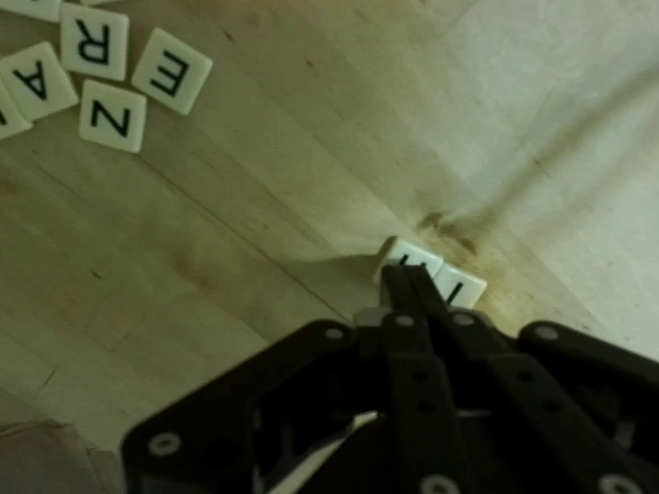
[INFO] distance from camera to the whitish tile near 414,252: 0.17 m.
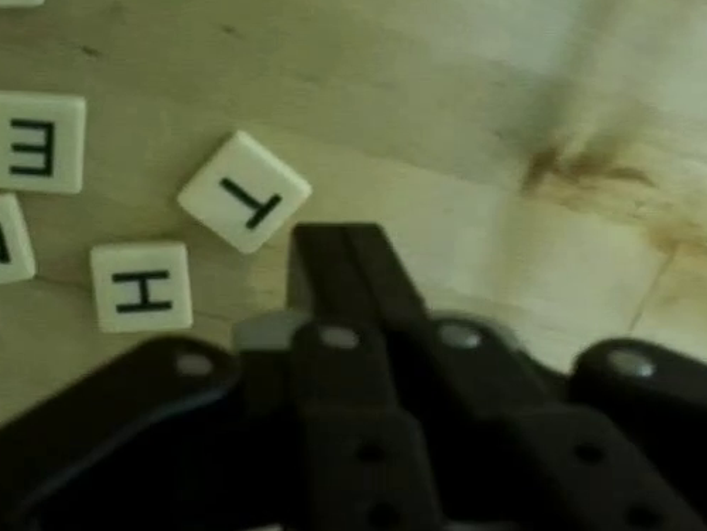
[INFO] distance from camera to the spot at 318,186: 0.20 m.
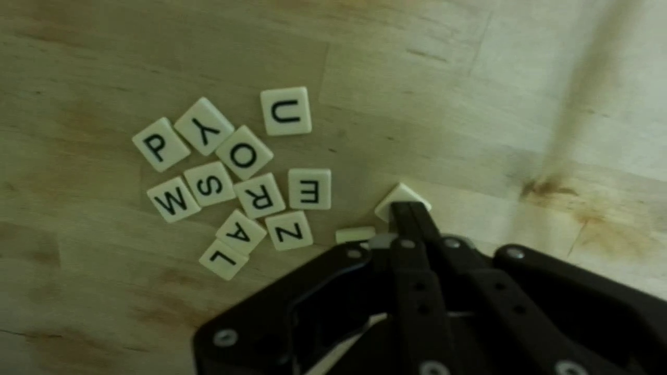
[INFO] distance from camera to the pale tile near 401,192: 0.17 m.
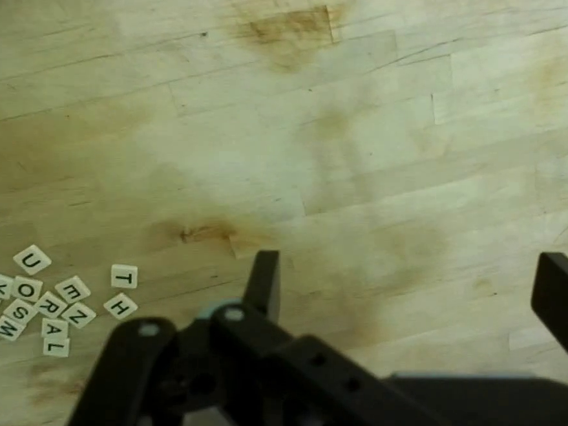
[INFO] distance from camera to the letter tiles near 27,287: 0.37 m.
